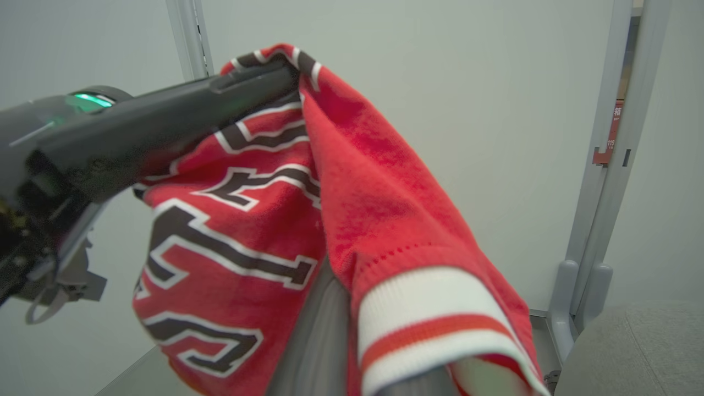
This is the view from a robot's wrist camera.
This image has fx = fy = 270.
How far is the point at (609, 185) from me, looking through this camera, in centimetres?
54
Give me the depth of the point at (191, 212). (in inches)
3
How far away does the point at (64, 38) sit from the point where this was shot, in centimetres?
46
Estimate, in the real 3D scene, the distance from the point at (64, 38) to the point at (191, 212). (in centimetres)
69
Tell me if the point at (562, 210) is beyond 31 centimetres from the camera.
yep
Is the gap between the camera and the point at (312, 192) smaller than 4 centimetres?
nope
